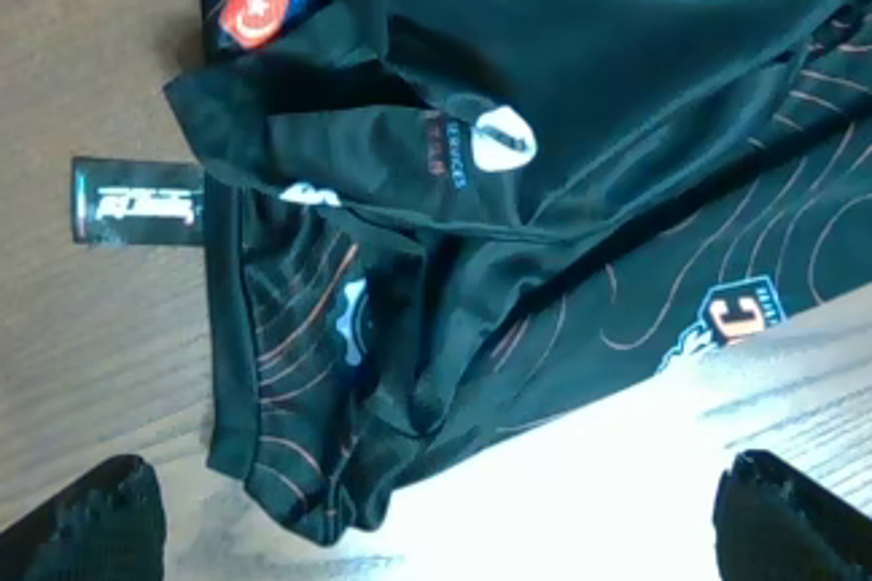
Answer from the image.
Q1. Which of the white oval logo at (496, 138) and the red-blue logo at (270, 4) is the more distant one from the gripper's fingertips?
A1. The red-blue logo.

Q2. As pictured, is the small dark tag to the right or the left of the gripper fingers?
A2. Left.

Q3. Does pushing the gripper 0.38 metres ahead make its fingertips undershoot the small dark tag?
A3. Nope.

Q4. To be placed on the small dark tag, does the red-blue logo at (270, 4) have to go down or up in the frame?
A4. Down.

